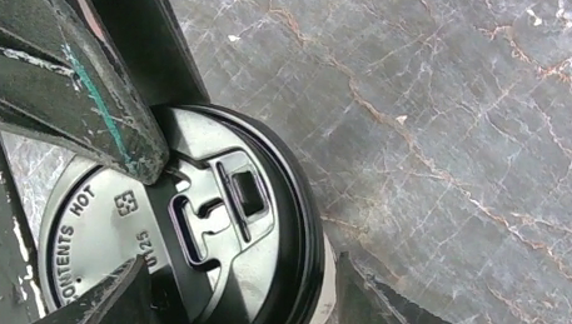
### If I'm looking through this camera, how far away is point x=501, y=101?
0.256 m

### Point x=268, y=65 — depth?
0.296 m

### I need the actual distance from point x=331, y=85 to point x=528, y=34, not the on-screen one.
0.093 m

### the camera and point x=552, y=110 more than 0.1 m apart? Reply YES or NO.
YES

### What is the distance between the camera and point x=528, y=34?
0.262 m

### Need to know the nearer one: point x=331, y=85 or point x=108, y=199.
point x=108, y=199

